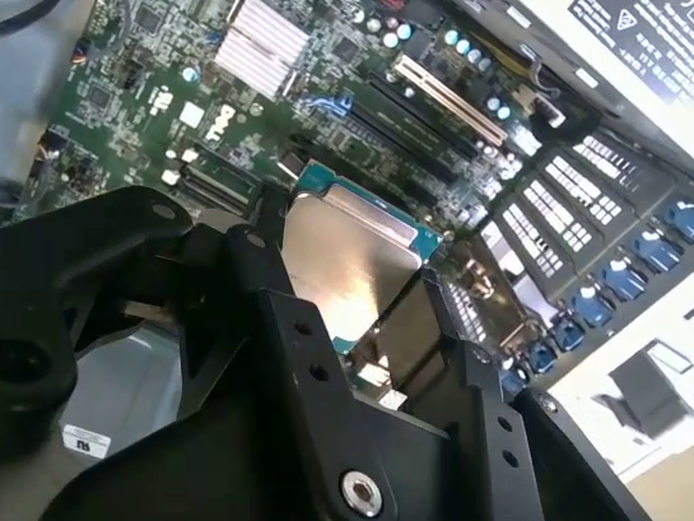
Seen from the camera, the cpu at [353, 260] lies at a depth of 14.5 centimeters.
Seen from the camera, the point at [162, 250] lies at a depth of 10.3 centimeters.
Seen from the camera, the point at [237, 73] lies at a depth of 30.7 centimeters.
